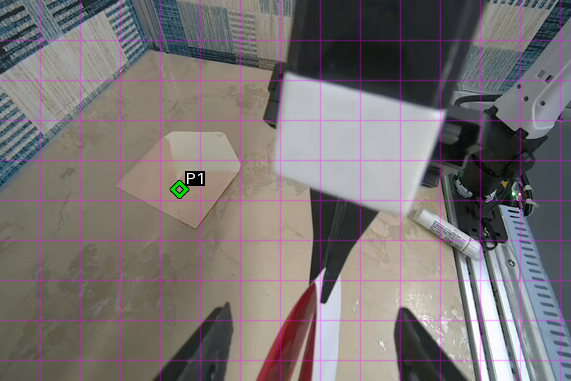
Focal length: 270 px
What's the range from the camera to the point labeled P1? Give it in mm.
444 mm

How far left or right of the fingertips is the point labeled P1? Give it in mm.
211 mm to the left

